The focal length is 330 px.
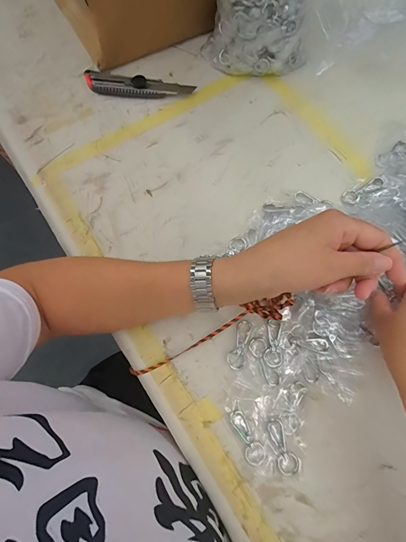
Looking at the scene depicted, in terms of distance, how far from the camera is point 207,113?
1.657 ft

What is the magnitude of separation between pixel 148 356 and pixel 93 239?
168 millimetres

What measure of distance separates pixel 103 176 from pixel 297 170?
0.278 meters

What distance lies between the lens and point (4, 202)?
1.459 metres

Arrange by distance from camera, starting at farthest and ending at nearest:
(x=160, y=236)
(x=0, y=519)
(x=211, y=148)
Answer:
(x=211, y=148) > (x=160, y=236) > (x=0, y=519)

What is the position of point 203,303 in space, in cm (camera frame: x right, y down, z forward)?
(0.1, 3.2, 32.0)

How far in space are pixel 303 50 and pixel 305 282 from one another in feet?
1.380

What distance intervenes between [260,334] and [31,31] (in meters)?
0.654

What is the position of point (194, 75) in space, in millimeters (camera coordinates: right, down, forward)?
(-13, -320, 534)

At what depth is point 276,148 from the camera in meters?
0.482

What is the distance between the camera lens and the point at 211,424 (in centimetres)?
35.8

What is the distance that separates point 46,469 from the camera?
7.86 inches

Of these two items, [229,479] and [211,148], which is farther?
[211,148]

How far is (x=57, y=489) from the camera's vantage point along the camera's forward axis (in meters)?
0.199

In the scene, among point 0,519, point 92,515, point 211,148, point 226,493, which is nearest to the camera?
point 0,519

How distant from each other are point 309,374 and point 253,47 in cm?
45.3

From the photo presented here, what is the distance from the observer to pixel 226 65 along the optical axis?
1.685ft

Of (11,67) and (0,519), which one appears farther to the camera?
(11,67)

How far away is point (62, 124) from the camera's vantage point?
487mm

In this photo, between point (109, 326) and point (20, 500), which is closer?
point (20, 500)

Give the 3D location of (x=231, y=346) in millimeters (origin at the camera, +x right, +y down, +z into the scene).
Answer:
(34, 88, 383)

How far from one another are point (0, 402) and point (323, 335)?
32.3 cm

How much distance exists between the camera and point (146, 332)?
0.388 metres
